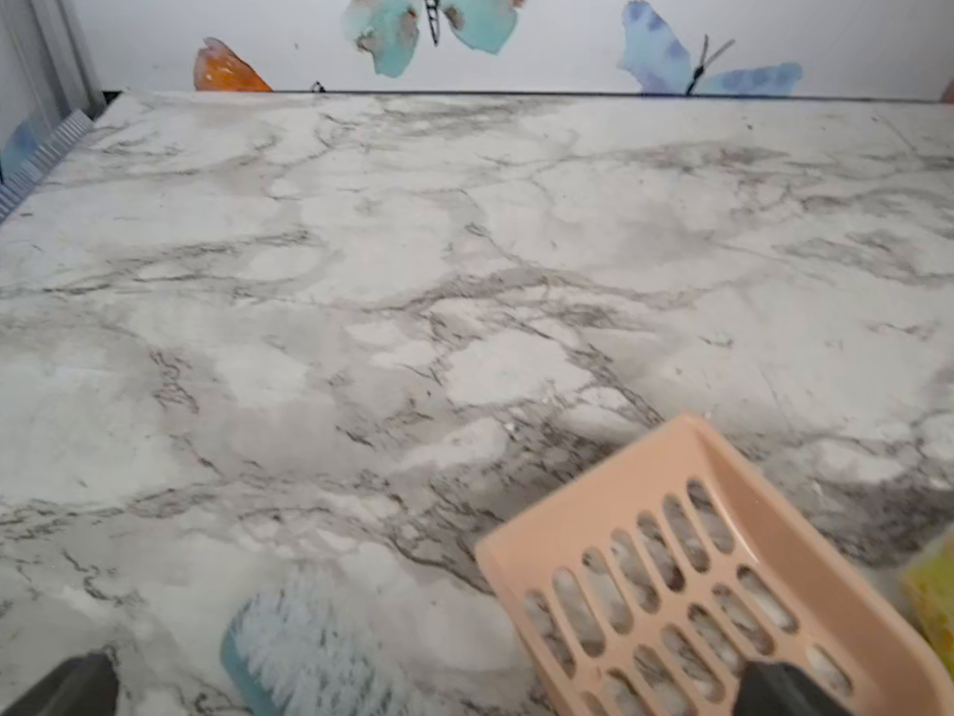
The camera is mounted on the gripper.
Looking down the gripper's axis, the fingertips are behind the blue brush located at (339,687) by 5.2 centimeters.
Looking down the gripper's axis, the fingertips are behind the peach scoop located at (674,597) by 7.5 centimeters.
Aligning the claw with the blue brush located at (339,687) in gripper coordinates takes 2.2 centimeters left and 7.1 centimeters down.
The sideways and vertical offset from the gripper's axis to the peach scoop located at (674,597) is 7.3 centimeters right and 6.6 centimeters down.
